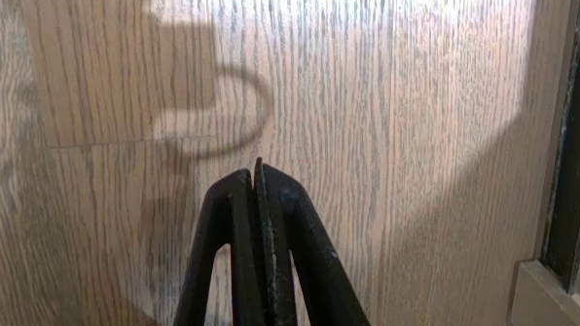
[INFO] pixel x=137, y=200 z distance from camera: 47.2 centimetres
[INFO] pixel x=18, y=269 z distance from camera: 47.6 centimetres
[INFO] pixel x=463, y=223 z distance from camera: 52.3 centimetres
